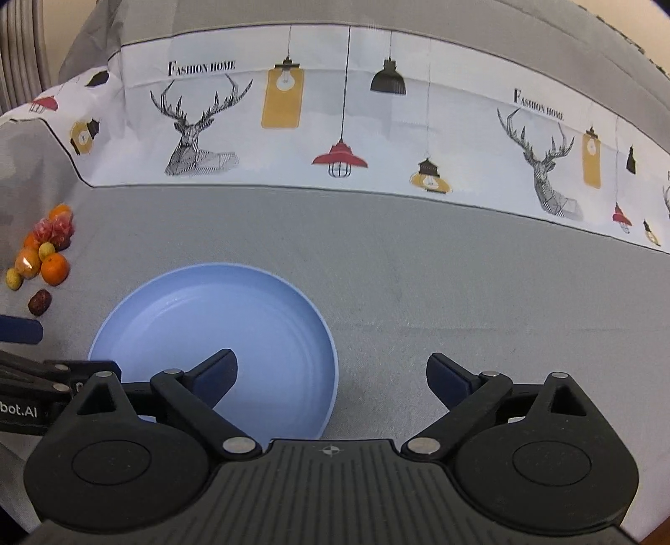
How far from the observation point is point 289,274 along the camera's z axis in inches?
11.83

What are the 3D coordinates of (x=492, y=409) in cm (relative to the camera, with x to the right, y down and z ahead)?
(4.2, 3.4, 7.0)

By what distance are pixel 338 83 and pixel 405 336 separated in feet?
1.308

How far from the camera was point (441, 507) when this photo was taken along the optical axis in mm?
39

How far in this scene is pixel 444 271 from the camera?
318mm

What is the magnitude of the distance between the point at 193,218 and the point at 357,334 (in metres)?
0.243

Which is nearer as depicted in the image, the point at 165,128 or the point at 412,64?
the point at 412,64

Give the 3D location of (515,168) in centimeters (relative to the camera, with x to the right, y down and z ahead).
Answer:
(31.4, -19.4, 44.9)

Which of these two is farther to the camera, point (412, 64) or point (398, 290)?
point (412, 64)

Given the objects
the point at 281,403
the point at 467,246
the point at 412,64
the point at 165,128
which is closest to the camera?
the point at 281,403

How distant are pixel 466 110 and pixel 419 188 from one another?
18.2 centimetres

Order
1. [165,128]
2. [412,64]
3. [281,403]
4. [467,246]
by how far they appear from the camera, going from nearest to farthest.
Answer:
[281,403]
[467,246]
[412,64]
[165,128]

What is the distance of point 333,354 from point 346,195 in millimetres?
243

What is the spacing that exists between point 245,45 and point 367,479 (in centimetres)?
57.6

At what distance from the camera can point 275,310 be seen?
257 millimetres

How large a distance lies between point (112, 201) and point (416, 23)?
1.831ft

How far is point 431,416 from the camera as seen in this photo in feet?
0.697

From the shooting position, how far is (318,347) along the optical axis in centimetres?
22.9

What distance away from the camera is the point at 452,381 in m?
0.107

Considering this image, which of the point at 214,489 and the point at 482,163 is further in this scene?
the point at 482,163

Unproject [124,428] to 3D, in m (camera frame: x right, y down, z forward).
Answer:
(-0.047, 0.033, 0.053)

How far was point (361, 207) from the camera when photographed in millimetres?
381
